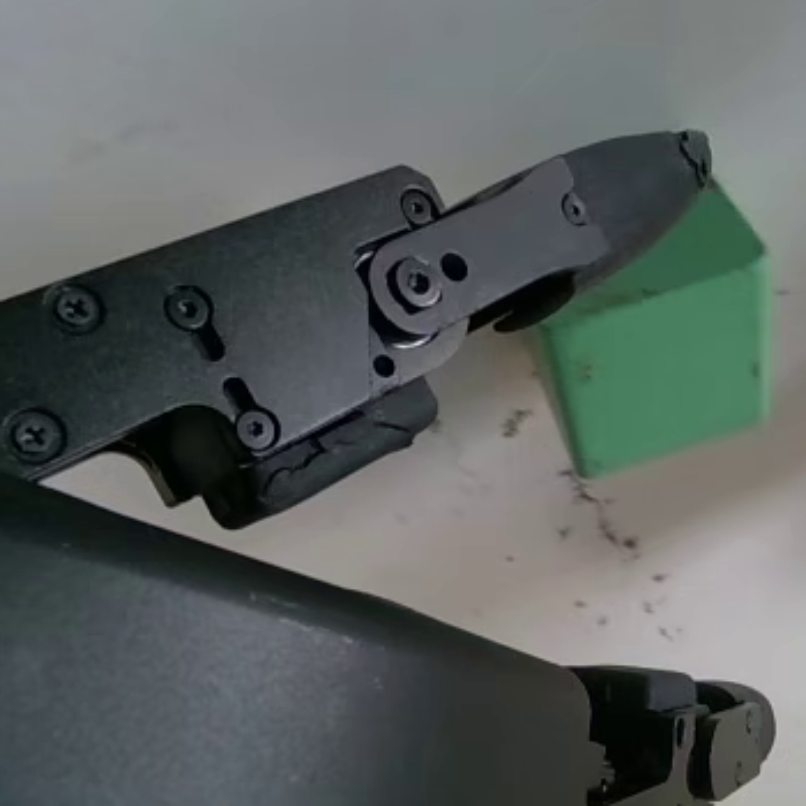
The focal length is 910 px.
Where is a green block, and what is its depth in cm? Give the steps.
Position in the image: (657, 360)
Opposite edges: (546, 369), (769, 295)
Apparent span = sqrt((769 - 546)^2 + (369 - 295)^2) = 235 px
Physical span: about 4.5 cm
Distance from the camera = focal length * physical span / apparent span = 910 * 4.5 / 235 = 17.4 cm
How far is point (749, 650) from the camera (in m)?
0.396
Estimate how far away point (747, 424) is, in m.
0.199
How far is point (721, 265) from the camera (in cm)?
16.8
